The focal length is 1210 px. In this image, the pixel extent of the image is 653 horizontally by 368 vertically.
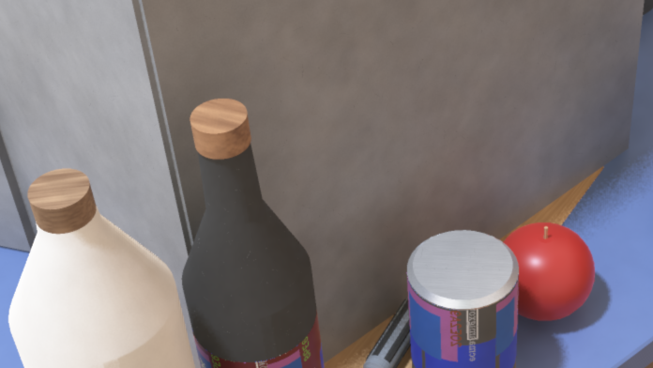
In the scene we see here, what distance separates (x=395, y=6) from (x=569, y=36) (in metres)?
0.20

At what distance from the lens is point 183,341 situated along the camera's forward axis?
0.64 meters

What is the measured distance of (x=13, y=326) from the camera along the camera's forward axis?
617mm

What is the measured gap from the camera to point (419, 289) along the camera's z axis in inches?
31.14

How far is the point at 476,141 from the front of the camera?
887 millimetres

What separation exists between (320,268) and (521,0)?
0.761ft

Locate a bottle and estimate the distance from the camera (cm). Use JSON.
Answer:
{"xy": [250, 295], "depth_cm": 67.2}

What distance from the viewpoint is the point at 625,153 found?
3.423 ft

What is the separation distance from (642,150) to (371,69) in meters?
0.37

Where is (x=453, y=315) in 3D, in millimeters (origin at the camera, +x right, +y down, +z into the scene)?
(82, 85, 783)

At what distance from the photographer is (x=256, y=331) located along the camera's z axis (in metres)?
0.68

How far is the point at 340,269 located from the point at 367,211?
0.152ft

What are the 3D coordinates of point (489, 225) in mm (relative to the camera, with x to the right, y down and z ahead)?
(128, 33, 955)

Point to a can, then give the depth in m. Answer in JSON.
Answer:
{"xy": [463, 318], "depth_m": 0.783}

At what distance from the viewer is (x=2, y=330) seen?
3.096 ft

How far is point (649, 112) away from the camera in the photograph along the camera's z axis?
108.3 centimetres

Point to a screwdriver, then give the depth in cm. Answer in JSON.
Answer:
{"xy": [384, 356], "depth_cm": 86.5}
